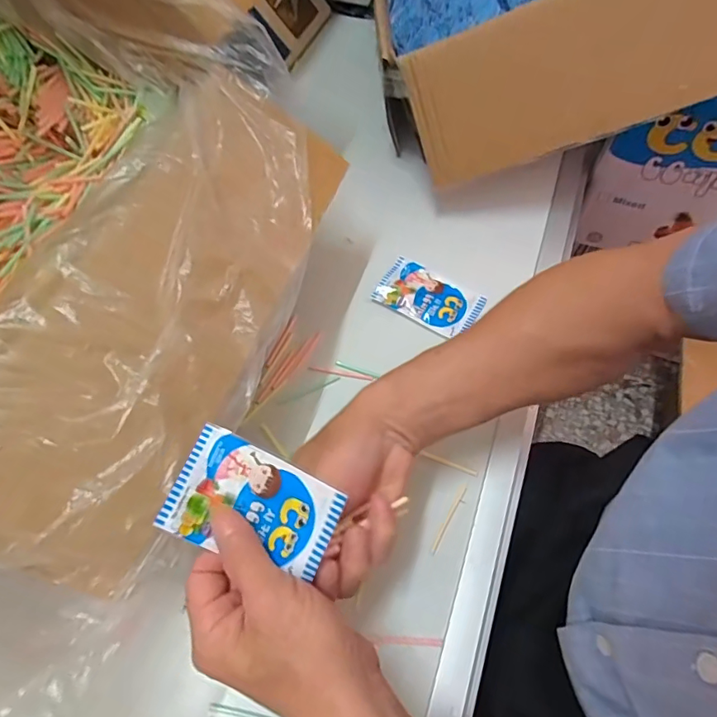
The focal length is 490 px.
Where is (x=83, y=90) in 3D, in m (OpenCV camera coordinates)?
(-0.245, -0.239, 0.433)

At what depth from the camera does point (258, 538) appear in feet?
0.94

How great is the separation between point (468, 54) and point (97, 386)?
1.499 ft

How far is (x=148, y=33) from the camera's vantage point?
0.39 meters

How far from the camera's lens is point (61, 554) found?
0.26m

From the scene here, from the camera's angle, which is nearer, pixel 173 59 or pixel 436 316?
pixel 173 59

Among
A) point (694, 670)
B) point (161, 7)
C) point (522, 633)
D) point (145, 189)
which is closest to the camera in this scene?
point (694, 670)

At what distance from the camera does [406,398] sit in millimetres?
327

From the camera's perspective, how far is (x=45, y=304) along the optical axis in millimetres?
284

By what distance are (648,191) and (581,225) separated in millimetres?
100

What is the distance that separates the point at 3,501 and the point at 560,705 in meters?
0.44

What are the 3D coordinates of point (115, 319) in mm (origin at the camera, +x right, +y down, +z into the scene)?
(-149, -24, 298)

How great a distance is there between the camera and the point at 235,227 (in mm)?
351

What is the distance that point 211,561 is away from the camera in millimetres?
290

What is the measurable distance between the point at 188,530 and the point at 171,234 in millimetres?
192

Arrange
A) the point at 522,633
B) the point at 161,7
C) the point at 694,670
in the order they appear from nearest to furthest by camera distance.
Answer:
the point at 694,670
the point at 161,7
the point at 522,633

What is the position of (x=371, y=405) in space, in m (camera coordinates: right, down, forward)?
(0.009, 0.032, 0.324)

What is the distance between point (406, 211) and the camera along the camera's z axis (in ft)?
1.95

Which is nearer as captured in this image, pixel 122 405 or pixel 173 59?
pixel 122 405

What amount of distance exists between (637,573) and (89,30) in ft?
1.83

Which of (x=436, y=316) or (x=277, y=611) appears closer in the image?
(x=277, y=611)

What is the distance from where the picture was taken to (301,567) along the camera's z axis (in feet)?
0.91

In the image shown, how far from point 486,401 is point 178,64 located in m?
0.36
